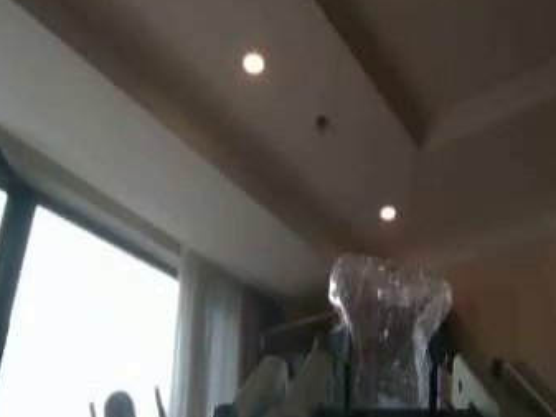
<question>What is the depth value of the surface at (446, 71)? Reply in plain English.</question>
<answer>The camera sees the surface at (446, 71) at a depth of 2.95 m.</answer>
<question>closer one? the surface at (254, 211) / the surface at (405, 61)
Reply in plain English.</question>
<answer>Between the surface at (254, 211) and the surface at (405, 61), the one closer to the camera is the surface at (405, 61).</answer>
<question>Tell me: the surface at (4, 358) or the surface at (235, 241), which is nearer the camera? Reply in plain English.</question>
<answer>Weighing the surface at (4, 358) against the surface at (235, 241) for camera distance, the nearer is the surface at (4, 358).</answer>
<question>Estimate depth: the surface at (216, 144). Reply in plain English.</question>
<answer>The scene depth at the surface at (216, 144) is 3.26 m.</answer>
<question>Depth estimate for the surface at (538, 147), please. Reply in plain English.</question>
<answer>The camera sees the surface at (538, 147) at a depth of 3.11 m.</answer>
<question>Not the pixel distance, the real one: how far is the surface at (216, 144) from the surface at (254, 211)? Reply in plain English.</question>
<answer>Straight-line distance, the surface at (216, 144) to the surface at (254, 211): 0.48 m.</answer>
